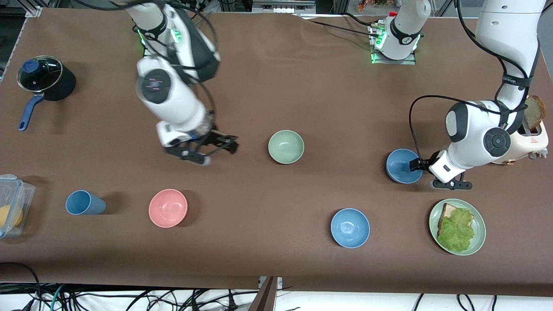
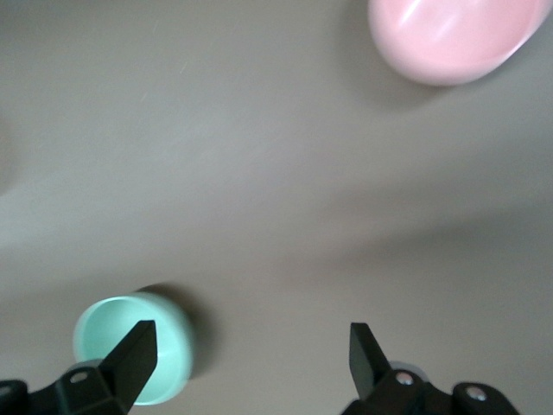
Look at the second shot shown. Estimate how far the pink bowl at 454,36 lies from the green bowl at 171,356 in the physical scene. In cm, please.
46.2 centimetres
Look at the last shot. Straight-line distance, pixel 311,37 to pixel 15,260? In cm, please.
46.8 centimetres
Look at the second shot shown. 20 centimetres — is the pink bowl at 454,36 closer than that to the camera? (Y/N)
N
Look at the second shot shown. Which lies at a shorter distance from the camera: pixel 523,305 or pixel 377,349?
pixel 377,349
